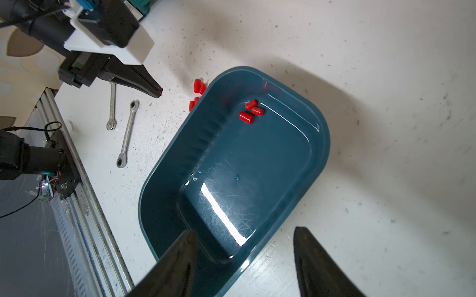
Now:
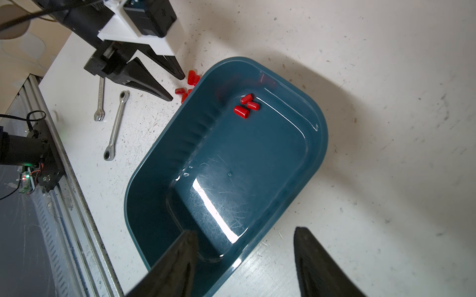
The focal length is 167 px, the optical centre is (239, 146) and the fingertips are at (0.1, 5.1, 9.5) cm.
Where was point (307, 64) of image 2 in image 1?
[309, 69]
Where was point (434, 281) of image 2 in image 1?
[442, 279]
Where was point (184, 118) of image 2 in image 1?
[192, 126]
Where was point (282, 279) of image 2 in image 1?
[290, 279]
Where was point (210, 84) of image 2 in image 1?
[216, 92]
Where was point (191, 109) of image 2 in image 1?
[198, 116]
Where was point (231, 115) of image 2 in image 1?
[236, 121]
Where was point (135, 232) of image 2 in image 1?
[149, 236]
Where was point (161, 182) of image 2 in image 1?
[172, 187]
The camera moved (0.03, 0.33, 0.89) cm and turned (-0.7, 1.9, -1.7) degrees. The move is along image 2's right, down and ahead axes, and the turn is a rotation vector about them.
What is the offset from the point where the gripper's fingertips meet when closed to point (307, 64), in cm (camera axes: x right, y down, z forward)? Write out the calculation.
In image 1: (309, 69)
Lens distortion: small
Corrected for the turn = (309, 69) rotated by (0.7, -1.9, 1.7) degrees = (305, 70)
Disparity in y = 70 − 64 = 6 px, too small to triangulate
Depth by eye ≈ 22.7 cm
Right of the camera ≈ 9.2 cm
Down from the camera ≈ -10.4 cm
Offset = (right, down, depth) − fingertips = (9.2, -10.4, 22.7) − (0.1, 5.1, 9.5) = (9.1, -15.5, 13.2) cm
Would the fingertips close on that exact spot? no
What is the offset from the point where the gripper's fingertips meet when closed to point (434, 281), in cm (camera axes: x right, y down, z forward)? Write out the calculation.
In image 1: (442, 279)
Lens distortion: small
Corrected for the turn = (442, 279) rotated by (0.7, -1.9, 1.7) degrees = (423, 276)
Disparity in x = 423 − 434 = -11 px
Pixels from centre = 423 − 239 = 184 px
Depth = (focal length × move right − pixels from centre × move ahead) ÷ disparity = (167 × 0.03 − 184 × 0.89) ÷ (-11) = (5.01 − 163.76) ÷ (-11) = -158.75 ÷ (-11) = 14.4 cm
Right of the camera ≈ 16.9 cm
Down from the camera ≈ 10.9 cm
Offset = (right, down, depth) − fingertips = (16.9, 10.9, 14.4) − (0.1, 5.1, 9.5) = (16.8, 5.8, 4.9) cm
Would the fingertips close on that exact spot? no
